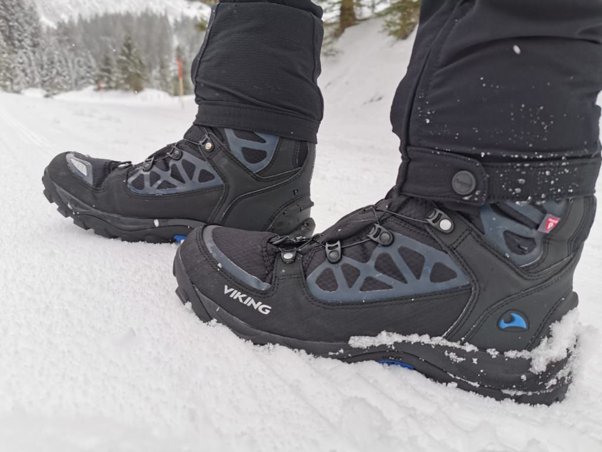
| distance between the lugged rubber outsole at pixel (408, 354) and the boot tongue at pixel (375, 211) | 113 millimetres |
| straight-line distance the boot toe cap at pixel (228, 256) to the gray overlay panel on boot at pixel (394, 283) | 135 millimetres |
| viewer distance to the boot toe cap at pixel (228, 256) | 394 millimetres |
